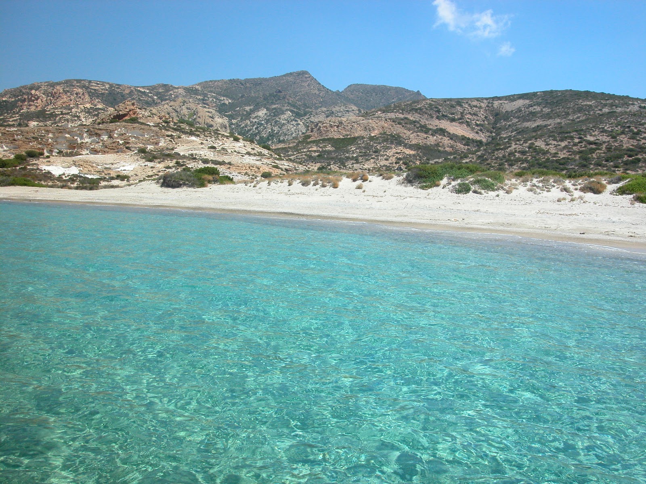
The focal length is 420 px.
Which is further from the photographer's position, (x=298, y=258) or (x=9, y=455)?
(x=298, y=258)

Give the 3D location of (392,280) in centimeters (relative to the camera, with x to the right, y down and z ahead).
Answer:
(144, 80, 865)

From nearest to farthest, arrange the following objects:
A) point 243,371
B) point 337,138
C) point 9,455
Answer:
point 9,455
point 243,371
point 337,138

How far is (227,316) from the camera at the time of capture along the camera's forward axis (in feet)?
21.1

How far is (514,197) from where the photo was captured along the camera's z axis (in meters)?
21.2

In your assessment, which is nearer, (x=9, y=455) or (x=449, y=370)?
(x=9, y=455)

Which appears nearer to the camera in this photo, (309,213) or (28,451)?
(28,451)

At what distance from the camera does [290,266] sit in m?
9.78

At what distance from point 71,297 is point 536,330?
736 cm

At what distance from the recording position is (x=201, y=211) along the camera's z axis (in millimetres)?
21656

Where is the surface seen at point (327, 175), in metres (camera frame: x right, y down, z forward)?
(0.29, -4.58, 28.91)

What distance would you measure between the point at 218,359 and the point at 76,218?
15438 mm

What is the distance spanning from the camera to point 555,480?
10.3 ft

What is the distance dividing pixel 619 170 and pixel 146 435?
45.2 metres

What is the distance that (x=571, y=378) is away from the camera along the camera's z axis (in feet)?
15.5

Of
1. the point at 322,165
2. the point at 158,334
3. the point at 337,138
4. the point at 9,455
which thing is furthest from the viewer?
the point at 337,138

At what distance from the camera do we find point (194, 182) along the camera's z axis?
29234 millimetres

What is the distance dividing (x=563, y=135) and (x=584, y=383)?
188ft

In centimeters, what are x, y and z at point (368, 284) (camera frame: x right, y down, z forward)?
(91, 85, 838)

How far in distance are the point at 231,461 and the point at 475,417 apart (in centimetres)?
224

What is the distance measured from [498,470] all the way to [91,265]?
8.83 metres

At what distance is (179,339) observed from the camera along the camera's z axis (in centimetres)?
548

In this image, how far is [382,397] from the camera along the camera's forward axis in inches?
166
